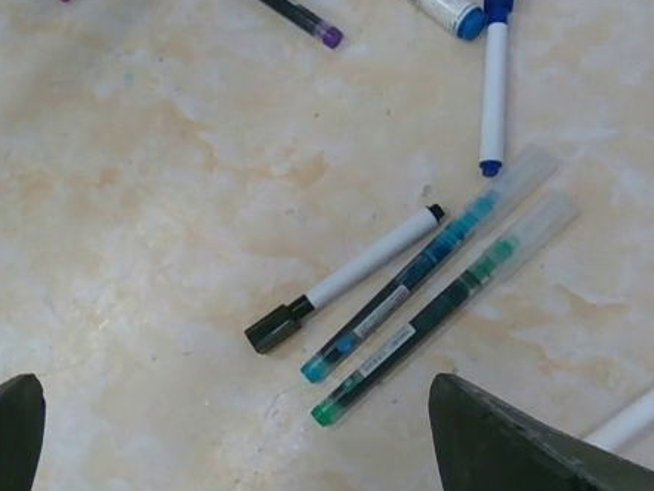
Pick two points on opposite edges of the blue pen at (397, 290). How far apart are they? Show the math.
Actual size ~ 14.4 cm
Edge pixels: (305, 375), (548, 152)
Apparent size = sqrt((548 - 305)**2 + (375 - 152)**2) = 330 px
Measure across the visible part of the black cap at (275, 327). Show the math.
Actual size ~ 3.3 cm
Edge pixels: (251, 345), (310, 303)
Apparent size = sqrt((310 - 251)**2 + (345 - 303)**2) = 72 px
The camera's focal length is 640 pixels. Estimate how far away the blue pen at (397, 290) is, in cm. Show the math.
Distance from the camera = focal length * actual size / apparent size = 640 * 14.4 / 330 = 27.9 cm
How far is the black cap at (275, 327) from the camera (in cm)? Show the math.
Distance from the camera = focal length * actual size / apparent size = 640 * 3.3 / 72 = 29.3 cm
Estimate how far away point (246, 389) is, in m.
0.304
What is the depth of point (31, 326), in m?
0.348
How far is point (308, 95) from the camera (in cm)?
32.2
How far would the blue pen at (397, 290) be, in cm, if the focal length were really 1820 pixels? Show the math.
Distance from the camera = focal length * actual size / apparent size = 1820 * 14.4 / 330 = 79.4 cm
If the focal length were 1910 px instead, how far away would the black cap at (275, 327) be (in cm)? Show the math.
Distance from the camera = focal length * actual size / apparent size = 1910 * 3.3 / 72 = 87.5 cm
